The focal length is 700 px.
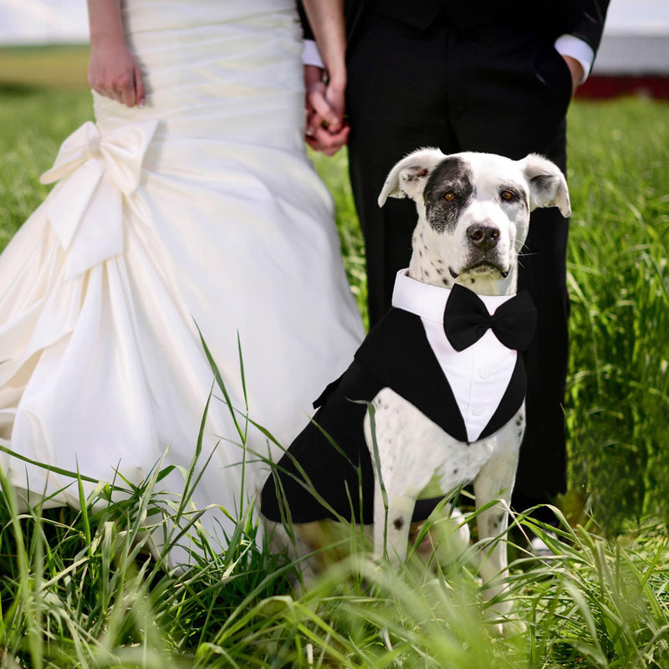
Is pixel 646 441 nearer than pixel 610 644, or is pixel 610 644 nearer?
pixel 610 644

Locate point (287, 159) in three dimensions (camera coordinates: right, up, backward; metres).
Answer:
(-0.16, 0.60, -2.41)

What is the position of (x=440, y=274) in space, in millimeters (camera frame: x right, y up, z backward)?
(261, 148, -1727)

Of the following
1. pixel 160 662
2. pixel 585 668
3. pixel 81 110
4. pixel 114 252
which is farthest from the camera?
pixel 81 110

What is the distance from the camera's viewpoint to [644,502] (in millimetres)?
2725

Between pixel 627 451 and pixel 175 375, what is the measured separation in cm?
182

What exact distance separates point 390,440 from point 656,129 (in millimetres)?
9611

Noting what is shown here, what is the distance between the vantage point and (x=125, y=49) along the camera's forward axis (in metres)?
2.22

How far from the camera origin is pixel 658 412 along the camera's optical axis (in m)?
2.64

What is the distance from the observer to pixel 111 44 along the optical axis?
2.21 m

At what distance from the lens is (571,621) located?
1.61 metres

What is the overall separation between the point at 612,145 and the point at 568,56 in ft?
17.5

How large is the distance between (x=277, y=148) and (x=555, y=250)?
3.32 ft

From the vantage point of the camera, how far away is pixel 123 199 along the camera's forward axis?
91.9 inches

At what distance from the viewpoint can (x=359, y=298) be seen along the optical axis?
3.22 m

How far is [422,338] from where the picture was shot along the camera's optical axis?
1691mm

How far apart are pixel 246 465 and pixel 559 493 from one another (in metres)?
1.19

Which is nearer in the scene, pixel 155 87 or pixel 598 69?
pixel 155 87

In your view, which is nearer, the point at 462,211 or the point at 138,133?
the point at 462,211

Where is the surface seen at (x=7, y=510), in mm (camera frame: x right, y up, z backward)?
(-877, -472, -1873)

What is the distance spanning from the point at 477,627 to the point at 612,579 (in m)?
0.35

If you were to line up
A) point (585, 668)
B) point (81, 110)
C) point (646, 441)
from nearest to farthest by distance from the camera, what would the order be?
1. point (585, 668)
2. point (646, 441)
3. point (81, 110)

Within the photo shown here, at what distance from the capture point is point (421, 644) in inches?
55.6
